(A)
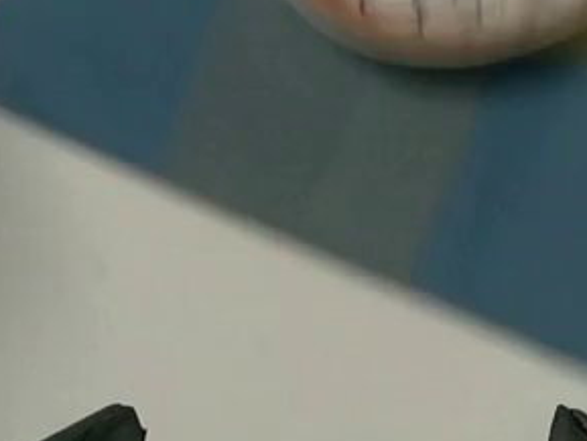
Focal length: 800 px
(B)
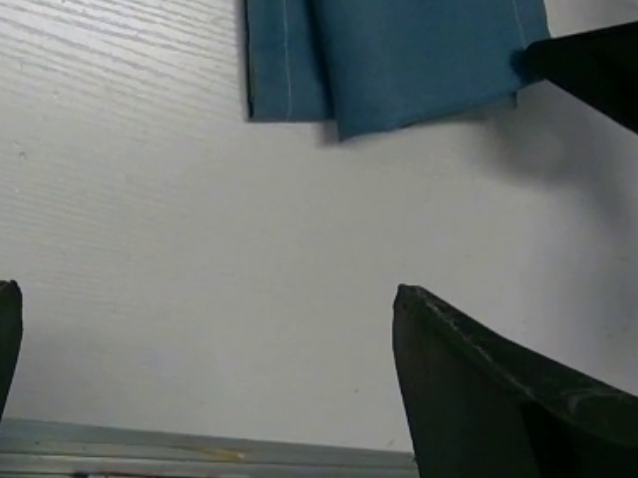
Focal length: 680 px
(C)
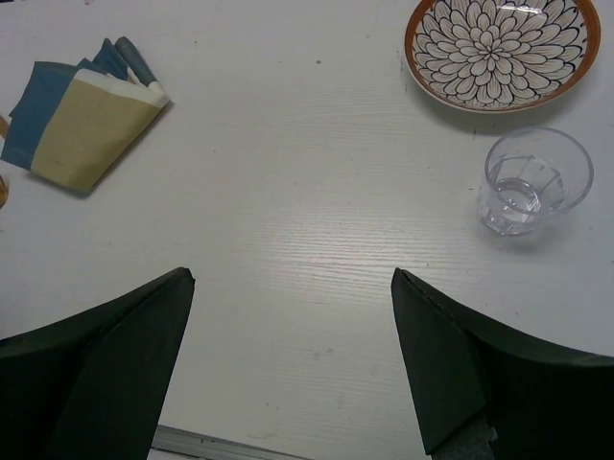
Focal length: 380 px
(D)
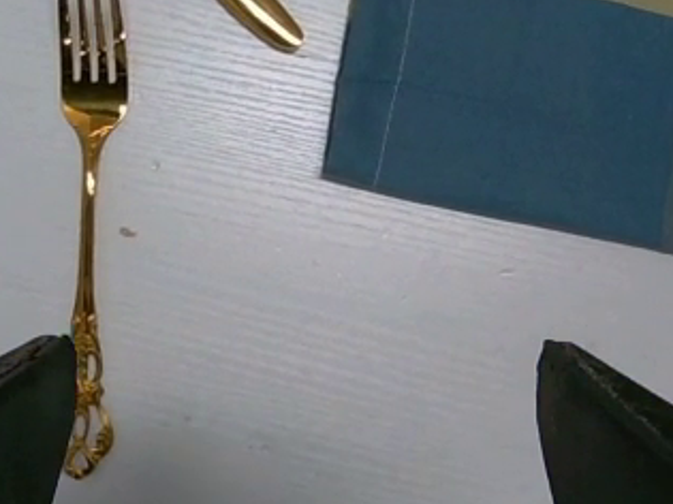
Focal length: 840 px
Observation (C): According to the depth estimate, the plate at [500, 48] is 45.0 centimeters from the camera.
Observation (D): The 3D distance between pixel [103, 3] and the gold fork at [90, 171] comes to 6.9 centimeters.
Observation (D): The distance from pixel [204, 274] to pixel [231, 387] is 4.8 centimeters.
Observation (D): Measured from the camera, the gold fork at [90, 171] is 33.8 centimeters away.
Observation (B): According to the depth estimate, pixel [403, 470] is 45.3 centimeters from the camera.
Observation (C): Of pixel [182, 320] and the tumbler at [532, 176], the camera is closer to pixel [182, 320].
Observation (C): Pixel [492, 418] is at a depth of 7.1 centimeters.
